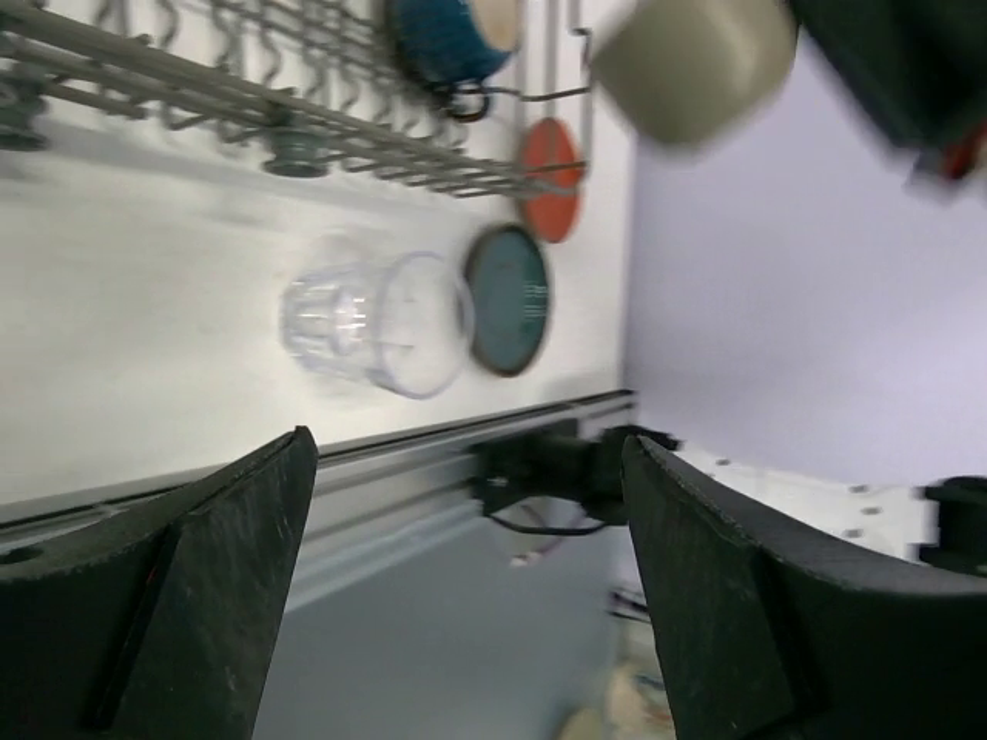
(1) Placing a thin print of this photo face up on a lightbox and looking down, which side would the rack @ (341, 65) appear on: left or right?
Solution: Left.
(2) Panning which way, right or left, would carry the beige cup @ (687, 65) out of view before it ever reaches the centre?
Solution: Left.
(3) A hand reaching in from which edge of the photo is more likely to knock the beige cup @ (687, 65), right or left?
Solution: Right.
